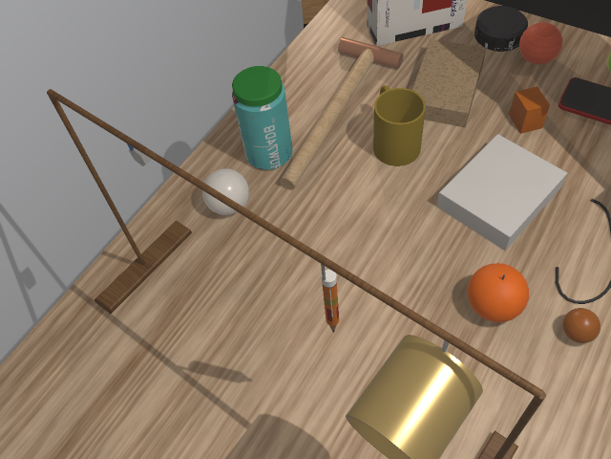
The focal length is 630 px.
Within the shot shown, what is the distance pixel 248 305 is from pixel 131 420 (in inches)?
7.99

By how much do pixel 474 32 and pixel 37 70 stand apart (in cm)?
71.4

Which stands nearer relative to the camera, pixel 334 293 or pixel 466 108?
pixel 334 293

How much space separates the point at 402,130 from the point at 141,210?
1.318 ft

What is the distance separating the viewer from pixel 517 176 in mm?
891

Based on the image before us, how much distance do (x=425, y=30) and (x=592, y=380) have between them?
2.139 ft

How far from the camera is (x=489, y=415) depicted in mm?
742

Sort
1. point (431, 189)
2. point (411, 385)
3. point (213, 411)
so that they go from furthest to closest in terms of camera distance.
point (431, 189), point (213, 411), point (411, 385)

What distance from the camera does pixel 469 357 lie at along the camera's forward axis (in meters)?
0.784

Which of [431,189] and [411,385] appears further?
[431,189]

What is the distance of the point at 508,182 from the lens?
2.908 feet

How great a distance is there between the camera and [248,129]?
2.960 feet

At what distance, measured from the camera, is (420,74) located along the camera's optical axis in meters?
1.023

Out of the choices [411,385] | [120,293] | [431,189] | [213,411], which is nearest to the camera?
[411,385]

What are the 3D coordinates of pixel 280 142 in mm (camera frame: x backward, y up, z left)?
(-931, 127, 37)

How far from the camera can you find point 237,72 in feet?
4.356

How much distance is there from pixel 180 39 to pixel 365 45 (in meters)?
0.327

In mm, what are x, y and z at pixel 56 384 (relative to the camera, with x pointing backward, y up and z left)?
(-803, -196, 315)

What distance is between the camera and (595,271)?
838 millimetres

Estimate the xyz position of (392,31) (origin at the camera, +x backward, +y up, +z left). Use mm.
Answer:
(-1098, 343, -151)

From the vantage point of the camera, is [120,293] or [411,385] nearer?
[411,385]

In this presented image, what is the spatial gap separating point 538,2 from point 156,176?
6.308 feet

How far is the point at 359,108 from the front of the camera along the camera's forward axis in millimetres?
1035
